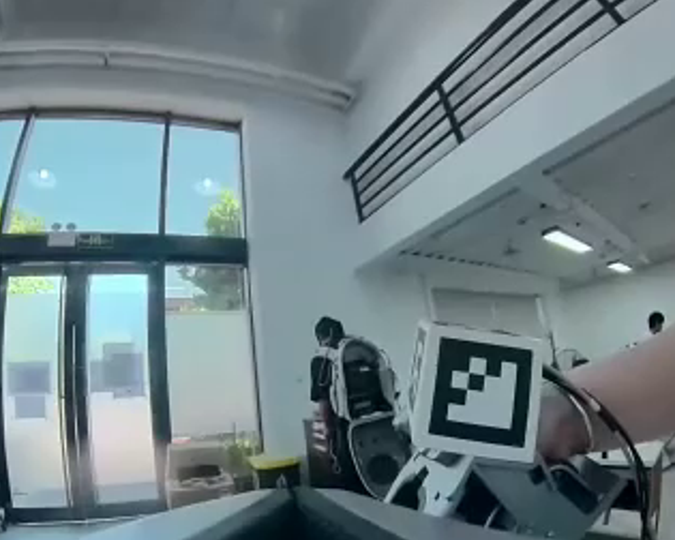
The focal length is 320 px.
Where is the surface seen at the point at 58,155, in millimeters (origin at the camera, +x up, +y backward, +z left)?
(1625, -3220, 3410)

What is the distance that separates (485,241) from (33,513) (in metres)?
6.45

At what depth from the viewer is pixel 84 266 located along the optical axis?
294.4 centimetres

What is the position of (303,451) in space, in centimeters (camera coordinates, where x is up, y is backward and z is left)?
(-205.0, -328.5, 35.6)

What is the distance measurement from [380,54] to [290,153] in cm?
192.0

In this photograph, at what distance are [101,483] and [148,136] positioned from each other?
170.90 inches

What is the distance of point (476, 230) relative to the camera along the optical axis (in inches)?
164.50

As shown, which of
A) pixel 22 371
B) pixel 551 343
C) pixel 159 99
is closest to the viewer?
pixel 22 371

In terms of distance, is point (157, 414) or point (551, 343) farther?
point (551, 343)

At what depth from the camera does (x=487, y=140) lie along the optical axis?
281.0cm

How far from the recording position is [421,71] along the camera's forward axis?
3.72 metres

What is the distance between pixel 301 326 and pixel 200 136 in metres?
3.05

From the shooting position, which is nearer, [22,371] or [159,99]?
[22,371]

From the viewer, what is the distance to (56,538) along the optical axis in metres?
1.58

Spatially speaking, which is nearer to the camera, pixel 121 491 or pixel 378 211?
pixel 121 491

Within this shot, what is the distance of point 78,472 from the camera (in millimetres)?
2199

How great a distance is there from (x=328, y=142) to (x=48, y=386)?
4.85 m

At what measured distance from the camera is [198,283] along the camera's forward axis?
353.6 centimetres

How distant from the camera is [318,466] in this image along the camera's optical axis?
2599mm

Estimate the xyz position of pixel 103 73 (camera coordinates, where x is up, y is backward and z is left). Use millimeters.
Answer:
(2757, -3443, 2932)

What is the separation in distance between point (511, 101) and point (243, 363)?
379.8cm

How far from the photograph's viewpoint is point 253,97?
14.820 feet

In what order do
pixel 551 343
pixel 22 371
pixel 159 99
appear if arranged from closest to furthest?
1. pixel 22 371
2. pixel 159 99
3. pixel 551 343
